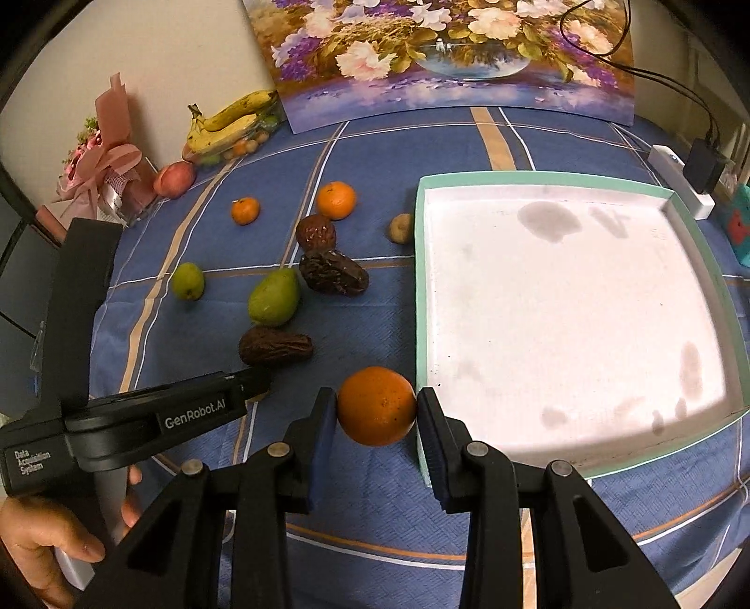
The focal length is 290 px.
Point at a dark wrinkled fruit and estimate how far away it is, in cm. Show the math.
Pixel: (326, 271)
Edges: (299, 268), (368, 276)
Apparent span = sqrt((368 - 299)^2 + (276 - 268)^2) = 69 px
Actual span ≈ 5.2 cm
Depth = focal length * actual span / apparent span = 290 * 5.2 / 69 = 21.9 cm
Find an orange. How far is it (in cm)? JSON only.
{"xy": [376, 411], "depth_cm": 10.6}
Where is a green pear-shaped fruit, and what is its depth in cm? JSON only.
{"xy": [274, 299], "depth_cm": 20.3}
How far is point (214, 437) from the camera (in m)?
0.19
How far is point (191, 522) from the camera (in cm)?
4.4
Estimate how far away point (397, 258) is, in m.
0.23
